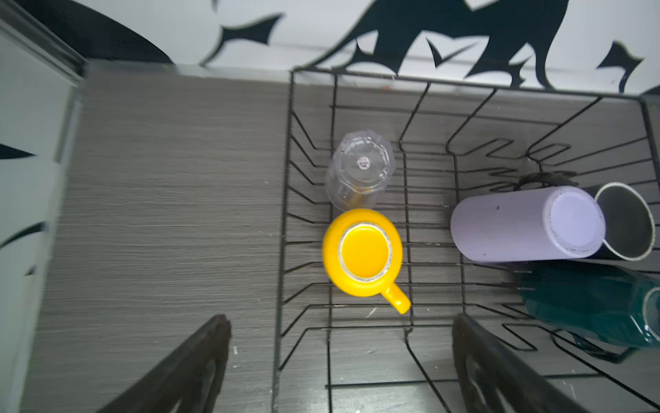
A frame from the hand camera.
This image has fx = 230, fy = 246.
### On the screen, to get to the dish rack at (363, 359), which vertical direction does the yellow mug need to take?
Down.

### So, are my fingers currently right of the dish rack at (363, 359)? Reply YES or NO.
NO.

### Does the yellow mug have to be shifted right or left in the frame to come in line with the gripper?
Left.

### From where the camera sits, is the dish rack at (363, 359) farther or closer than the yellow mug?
Farther.

